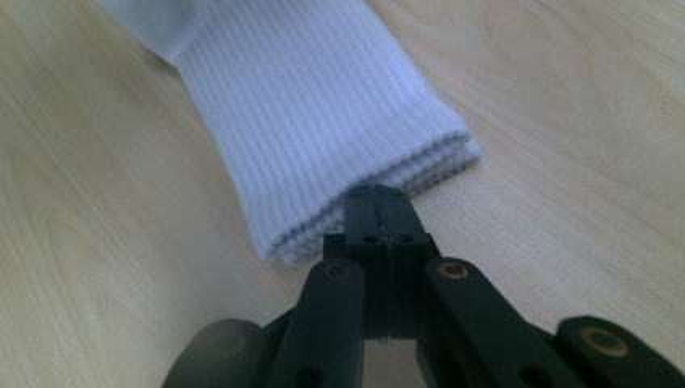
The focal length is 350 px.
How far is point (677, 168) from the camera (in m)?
0.104
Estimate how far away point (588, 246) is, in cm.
10.4
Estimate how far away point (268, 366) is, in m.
0.051
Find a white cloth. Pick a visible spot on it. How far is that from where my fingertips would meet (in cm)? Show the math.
Where the fingertips would meet: pixel (369, 214), depth ≈ 11.2 cm
White cloth: pixel (328, 120), depth ≈ 10.8 cm
Forward = object depth - fingertip depth = 10.8 - 11.2 = -0.4 cm
Right of the fingertips ≈ -1.3 cm
Down from the fingertips ≈ -2.9 cm
Total distance = √(forward² + right² + down²) = √((-0.4)² + (-1.3)² + (-2.9)²) = 3.2 cm
